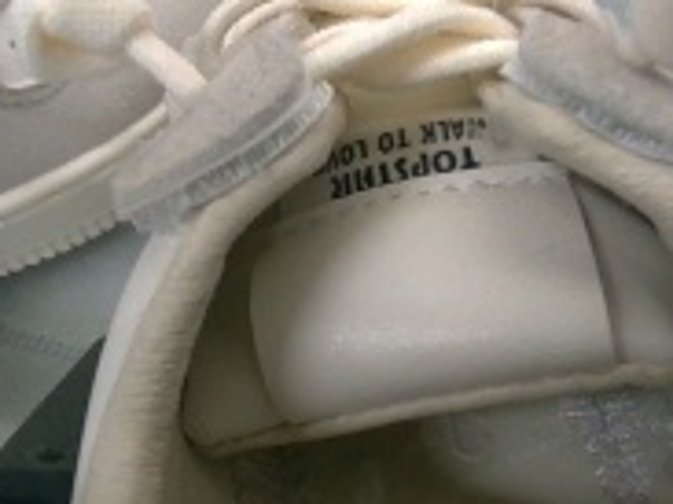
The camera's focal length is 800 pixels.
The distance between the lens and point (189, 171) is 7.4 centimeters.
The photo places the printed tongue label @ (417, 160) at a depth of 7.9 centimeters.
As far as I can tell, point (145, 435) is 6.6 centimeters from the camera.
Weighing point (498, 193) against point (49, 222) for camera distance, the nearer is point (498, 193).
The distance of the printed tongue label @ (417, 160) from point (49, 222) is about 9.0 centimeters.
